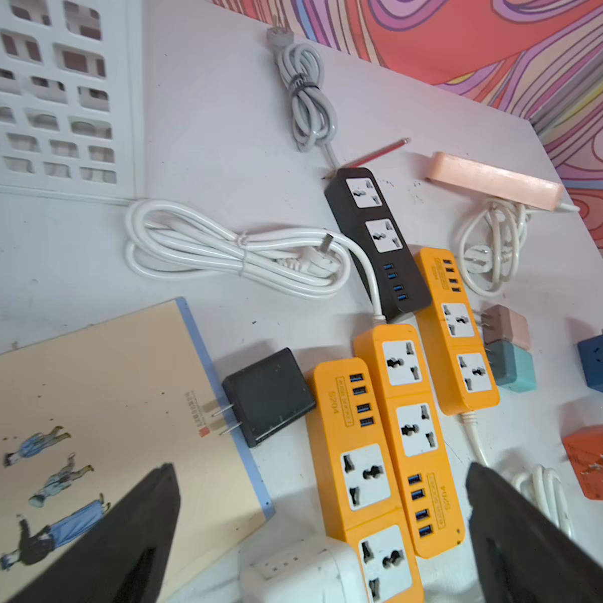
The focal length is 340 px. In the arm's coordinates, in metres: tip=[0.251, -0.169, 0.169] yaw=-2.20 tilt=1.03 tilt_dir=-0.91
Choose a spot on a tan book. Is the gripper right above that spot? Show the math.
Tan book: at (43, 418)
Where the gripper would land: (219, 492)
Offset right in the image ≈ -0.107 m
Offset up in the image ≈ 0.036 m
Image right, in the arm's axes = (cos(yaw), sin(yaw)) = (cos(-2.20), sin(-2.20)) = (-0.589, -0.808)
Image up, in the arm's axes = (-sin(yaw), cos(yaw)) = (0.808, -0.589)
Move = offset right · image right + offset up · image up = -0.107 · (-0.589, -0.808) + 0.036 · (0.808, -0.589) = (0.092, 0.065) m
Goal = tip + move = (0.251, -0.169) + (0.092, 0.065) = (0.343, -0.104) m
Distance to move = √(0.092² + 0.065²) = 0.113 m
Lined up (within 0.02 m)? 0.113 ≥ 0.02, so no
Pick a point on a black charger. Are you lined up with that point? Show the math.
Black charger: at (268, 397)
Where the gripper would land: (219, 492)
Offset right in the image ≈ 0.022 m
Offset up in the image ≈ 0.054 m
Image right, in the arm's axes = (cos(yaw), sin(yaw)) = (cos(-2.20), sin(-2.20)) = (-0.589, -0.808)
Image up, in the arm's axes = (-sin(yaw), cos(yaw)) = (0.808, -0.589)
Move = offset right · image right + offset up · image up = 0.022 · (-0.589, -0.808) + 0.054 · (0.808, -0.589) = (0.031, -0.050) m
Goal = tip + move = (0.251, -0.169) + (0.031, -0.050) = (0.282, -0.219) m
Distance to move = √(0.031² + (-0.050)²) = 0.059 m
Lined up (within 0.02 m)? 0.059 ≥ 0.02, so no
